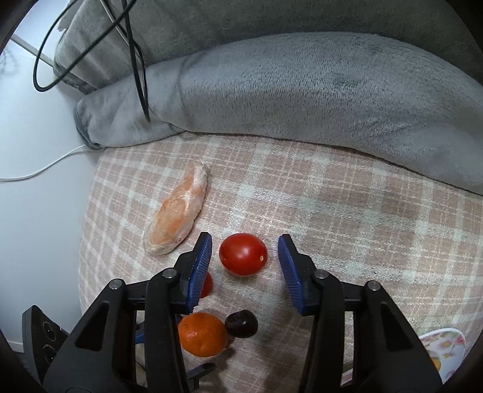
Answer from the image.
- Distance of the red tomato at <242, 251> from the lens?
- approx. 0.111 metres
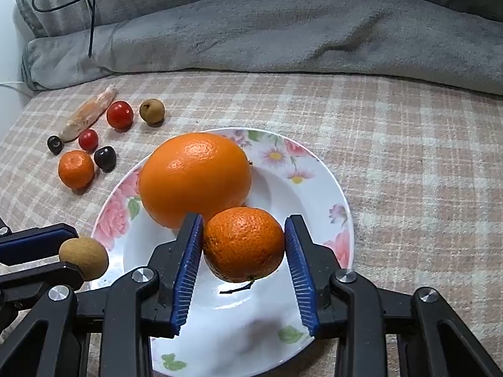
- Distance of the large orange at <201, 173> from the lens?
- approx. 0.162 metres
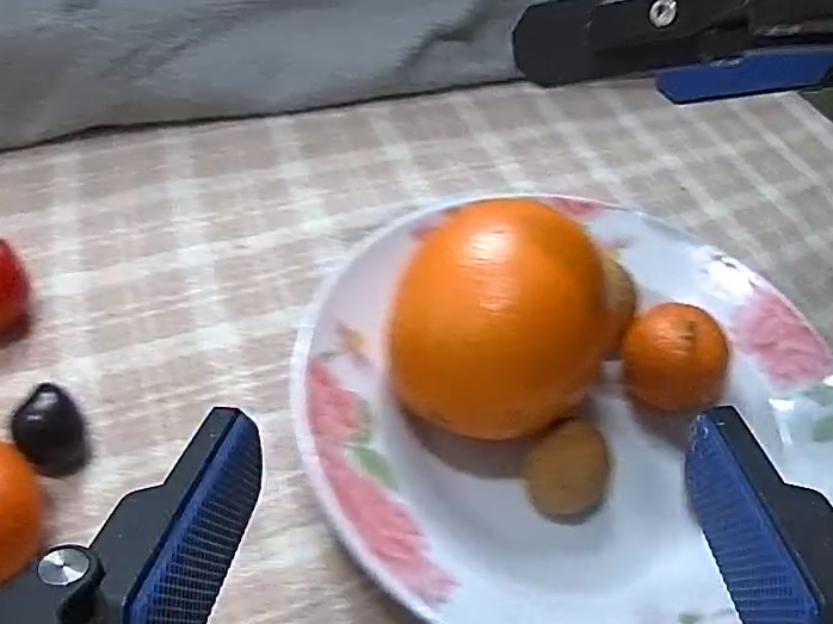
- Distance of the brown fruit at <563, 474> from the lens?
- approx. 0.192 metres
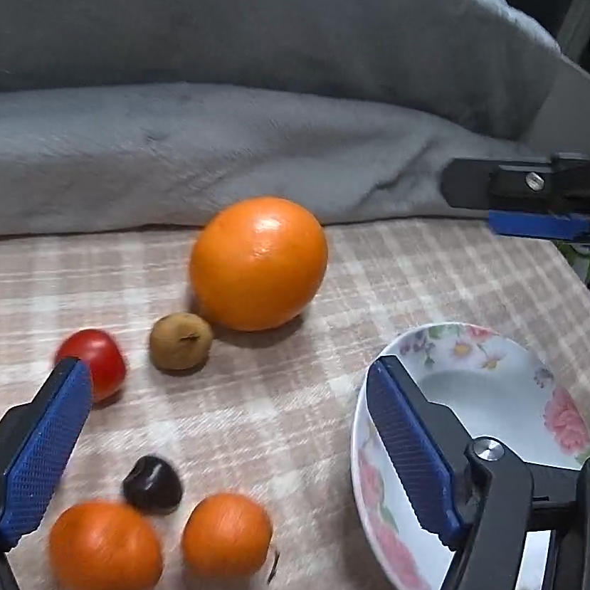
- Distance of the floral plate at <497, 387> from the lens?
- approx. 0.217 metres
